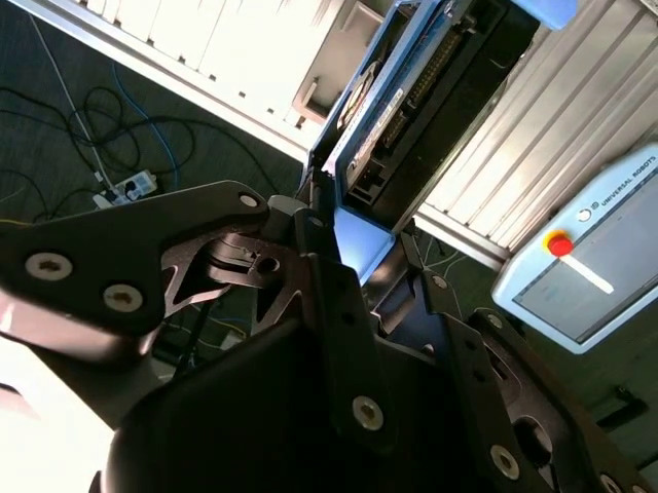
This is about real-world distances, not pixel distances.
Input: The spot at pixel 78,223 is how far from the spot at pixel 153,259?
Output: Around 1.5 centimeters.
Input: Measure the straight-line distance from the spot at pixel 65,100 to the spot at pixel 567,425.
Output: Around 156.8 centimeters.
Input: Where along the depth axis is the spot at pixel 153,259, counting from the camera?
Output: Around 7.7 centimeters.
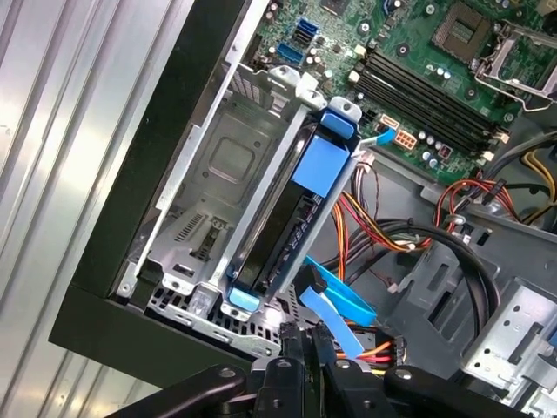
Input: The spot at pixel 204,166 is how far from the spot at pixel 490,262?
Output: Around 26.2 centimeters.
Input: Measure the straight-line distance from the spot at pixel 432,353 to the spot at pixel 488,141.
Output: Around 19.8 centimeters.
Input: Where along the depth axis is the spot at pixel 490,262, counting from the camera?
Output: Around 27.0 centimeters.
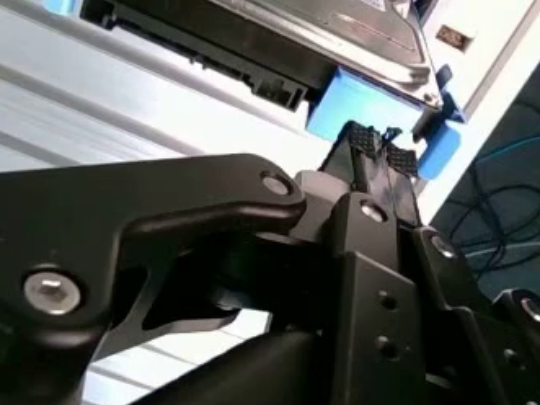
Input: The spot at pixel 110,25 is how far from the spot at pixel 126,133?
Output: Around 19.7 centimeters.
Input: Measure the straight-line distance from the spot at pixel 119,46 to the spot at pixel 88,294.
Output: Around 28.4 centimeters.
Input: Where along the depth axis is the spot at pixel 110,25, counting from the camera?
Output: Around 17.3 centimeters.
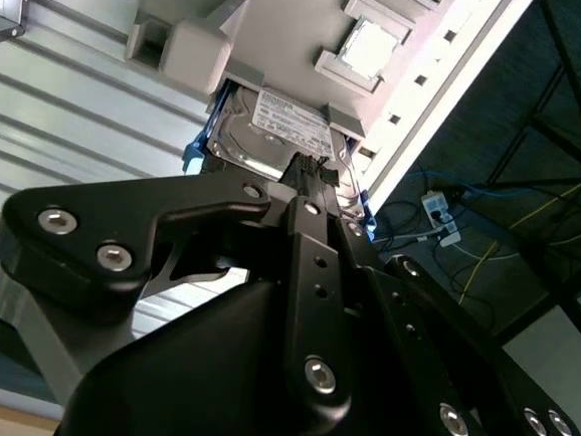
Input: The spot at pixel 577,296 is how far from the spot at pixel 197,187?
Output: Around 161.6 centimeters.
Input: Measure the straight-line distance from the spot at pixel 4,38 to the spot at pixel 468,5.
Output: Around 35.9 centimeters.
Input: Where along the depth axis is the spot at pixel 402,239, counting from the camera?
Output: Around 145.4 centimeters.
